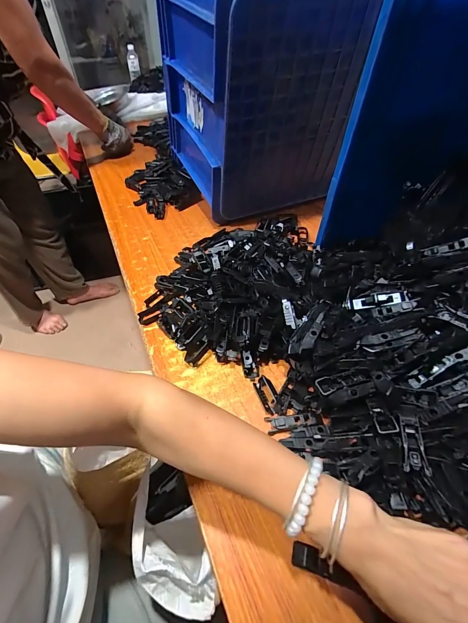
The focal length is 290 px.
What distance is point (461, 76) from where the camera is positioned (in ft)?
1.202

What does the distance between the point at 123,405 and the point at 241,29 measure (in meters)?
0.502

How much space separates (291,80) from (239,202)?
23.6cm

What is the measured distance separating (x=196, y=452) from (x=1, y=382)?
0.153m

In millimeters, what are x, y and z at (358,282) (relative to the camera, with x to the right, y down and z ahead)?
(190, -51, 472)

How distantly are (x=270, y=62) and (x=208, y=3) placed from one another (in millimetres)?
127

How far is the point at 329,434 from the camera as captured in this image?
358mm

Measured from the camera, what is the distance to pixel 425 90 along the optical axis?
37.9cm

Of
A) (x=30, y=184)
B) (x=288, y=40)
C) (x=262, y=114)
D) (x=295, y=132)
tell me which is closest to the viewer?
(x=288, y=40)

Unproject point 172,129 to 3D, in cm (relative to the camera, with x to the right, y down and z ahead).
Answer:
(-16.4, -47.5, 68.5)

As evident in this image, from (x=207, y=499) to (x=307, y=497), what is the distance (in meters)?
0.131

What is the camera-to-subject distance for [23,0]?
0.495 m

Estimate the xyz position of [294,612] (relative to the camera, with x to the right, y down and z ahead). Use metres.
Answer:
(0.049, 0.258, 0.279)

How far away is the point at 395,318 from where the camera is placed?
416mm

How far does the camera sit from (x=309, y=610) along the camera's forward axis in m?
0.281

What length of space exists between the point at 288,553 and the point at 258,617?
0.053m

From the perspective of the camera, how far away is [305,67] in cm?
44.2

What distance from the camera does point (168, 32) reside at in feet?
1.729

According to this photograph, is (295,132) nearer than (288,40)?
No

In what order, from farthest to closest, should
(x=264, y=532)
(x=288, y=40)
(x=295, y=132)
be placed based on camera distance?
(x=295, y=132) > (x=288, y=40) > (x=264, y=532)

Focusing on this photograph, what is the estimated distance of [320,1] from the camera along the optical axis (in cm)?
38.5

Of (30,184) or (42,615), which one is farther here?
(30,184)

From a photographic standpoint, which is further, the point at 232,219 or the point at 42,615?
the point at 232,219
